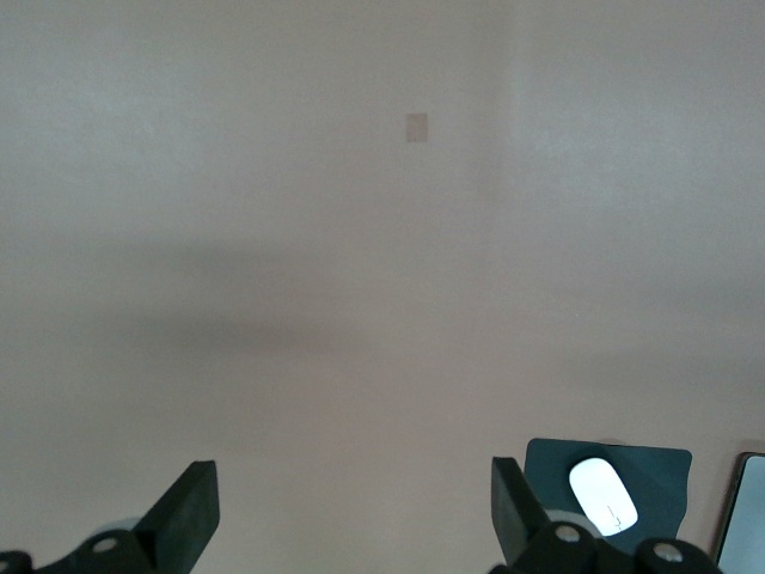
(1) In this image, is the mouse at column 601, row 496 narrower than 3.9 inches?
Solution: yes
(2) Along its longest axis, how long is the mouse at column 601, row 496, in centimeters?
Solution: 9.7 centimeters
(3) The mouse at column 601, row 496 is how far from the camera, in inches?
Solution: 22.1 inches
